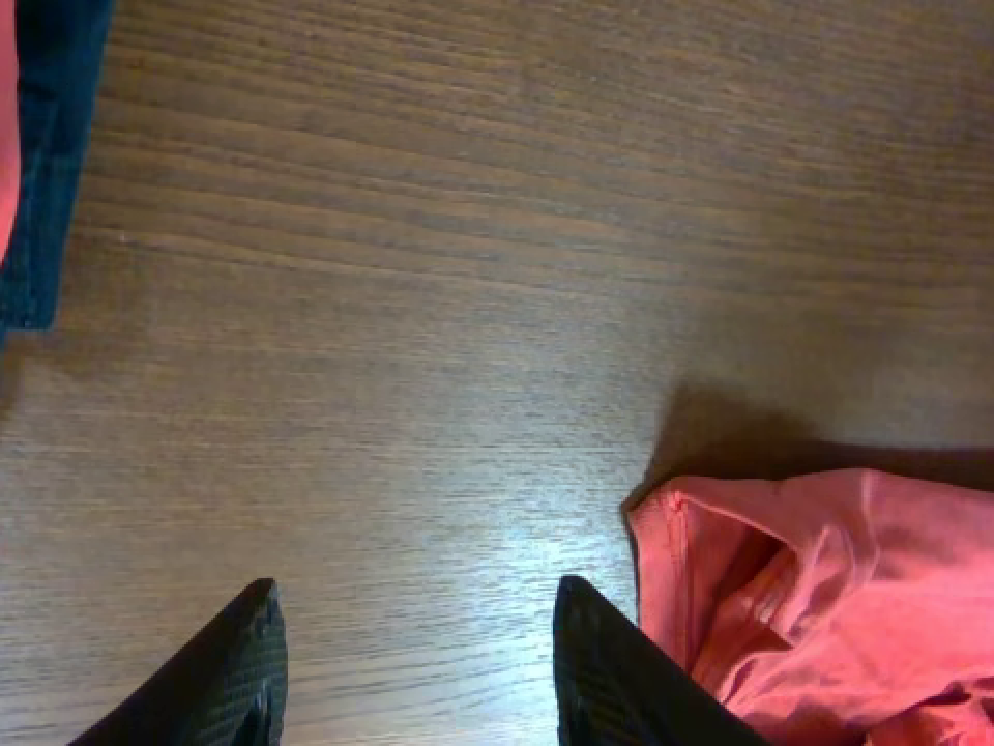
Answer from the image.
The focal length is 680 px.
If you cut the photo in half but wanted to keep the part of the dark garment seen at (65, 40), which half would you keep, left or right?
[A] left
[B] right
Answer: [A]
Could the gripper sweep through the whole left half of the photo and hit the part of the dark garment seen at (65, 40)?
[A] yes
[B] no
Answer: [A]
